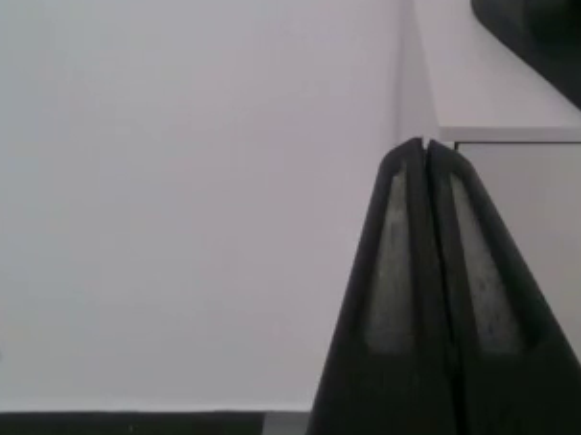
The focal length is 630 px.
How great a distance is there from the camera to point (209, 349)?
0.97m

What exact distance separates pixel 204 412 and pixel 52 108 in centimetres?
56.8

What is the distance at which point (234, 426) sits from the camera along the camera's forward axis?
3.540 feet

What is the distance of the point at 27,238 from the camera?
84.8 cm

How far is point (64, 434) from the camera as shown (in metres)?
1.11

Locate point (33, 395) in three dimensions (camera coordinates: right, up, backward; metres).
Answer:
(-0.404, -0.282, -1.069)

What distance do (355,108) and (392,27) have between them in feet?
0.33

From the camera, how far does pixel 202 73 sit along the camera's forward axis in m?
0.68

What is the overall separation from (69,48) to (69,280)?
34.6 centimetres

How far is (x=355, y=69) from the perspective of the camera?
0.66m

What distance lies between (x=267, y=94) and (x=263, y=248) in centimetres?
22.5

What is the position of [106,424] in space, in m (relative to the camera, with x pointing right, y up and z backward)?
(-0.298, -0.339, -1.092)

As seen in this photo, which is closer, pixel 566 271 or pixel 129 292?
pixel 566 271

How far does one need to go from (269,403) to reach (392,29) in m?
0.67

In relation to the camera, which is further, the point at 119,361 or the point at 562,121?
the point at 119,361

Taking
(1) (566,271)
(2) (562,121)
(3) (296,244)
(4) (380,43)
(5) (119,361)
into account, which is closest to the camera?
(2) (562,121)

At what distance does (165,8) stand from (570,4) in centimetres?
39.6

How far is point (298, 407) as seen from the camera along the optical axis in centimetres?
102.6

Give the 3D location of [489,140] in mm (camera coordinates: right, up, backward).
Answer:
(112, 44, -340)

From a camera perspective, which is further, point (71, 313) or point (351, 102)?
point (71, 313)

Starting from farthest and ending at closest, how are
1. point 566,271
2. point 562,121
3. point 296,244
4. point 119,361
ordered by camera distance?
point 119,361 > point 296,244 > point 566,271 > point 562,121

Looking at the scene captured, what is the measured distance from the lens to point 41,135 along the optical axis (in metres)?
0.74

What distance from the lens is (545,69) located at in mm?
370
